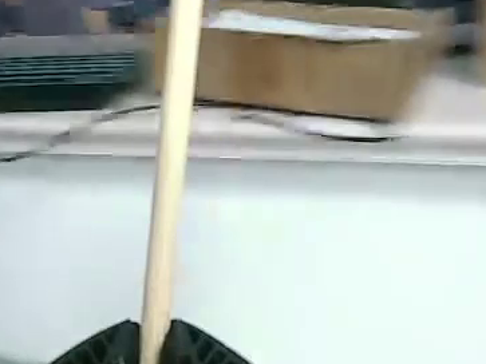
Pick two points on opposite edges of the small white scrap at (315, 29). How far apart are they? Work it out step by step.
True size ≈ 13.5 cm
Edges: (209, 17), (410, 40)
Size in pixels = √((410 - 209)² + (40 - 17)²) = 202 px
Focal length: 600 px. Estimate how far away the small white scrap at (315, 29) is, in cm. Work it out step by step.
Distance from the camera = focal length · true size / size in pixels = 600 · 13.5 / 202 = 40.1 cm
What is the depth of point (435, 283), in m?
0.455
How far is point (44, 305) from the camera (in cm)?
57.9
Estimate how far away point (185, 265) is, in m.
0.511
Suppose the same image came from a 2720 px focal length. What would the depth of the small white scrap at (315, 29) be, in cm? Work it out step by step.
Distance from the camera = focal length · true size / size in pixels = 2720 · 13.5 / 202 = 181.8 cm
